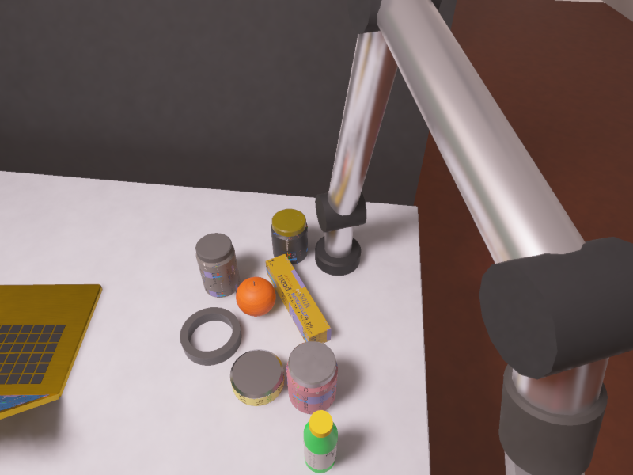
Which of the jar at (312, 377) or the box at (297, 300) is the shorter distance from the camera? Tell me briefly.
The closer one is the jar.

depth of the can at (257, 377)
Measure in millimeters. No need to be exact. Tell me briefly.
It's about 717 millimeters away.

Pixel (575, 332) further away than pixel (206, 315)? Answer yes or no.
no

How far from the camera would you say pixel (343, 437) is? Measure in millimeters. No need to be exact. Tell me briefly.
I'd say 688 millimeters.

